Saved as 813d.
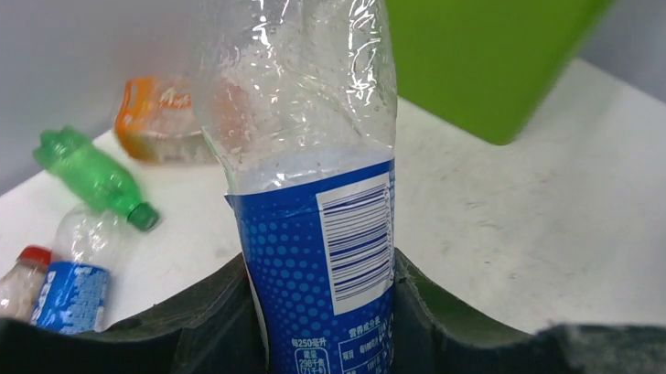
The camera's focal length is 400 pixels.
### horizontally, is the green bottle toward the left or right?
left

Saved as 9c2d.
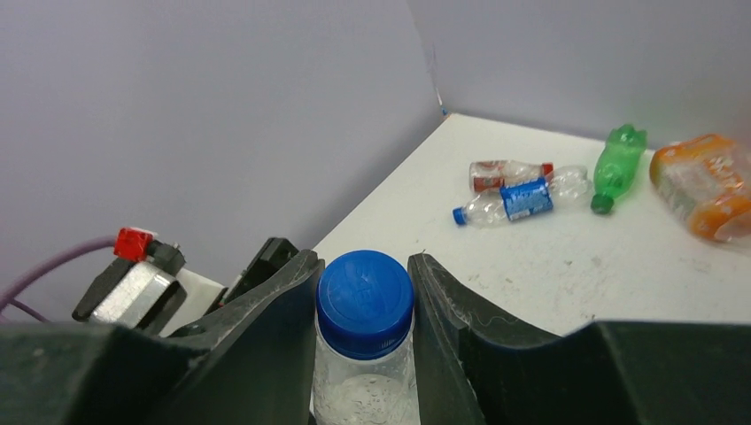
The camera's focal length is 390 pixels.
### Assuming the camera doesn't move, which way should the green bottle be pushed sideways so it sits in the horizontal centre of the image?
left

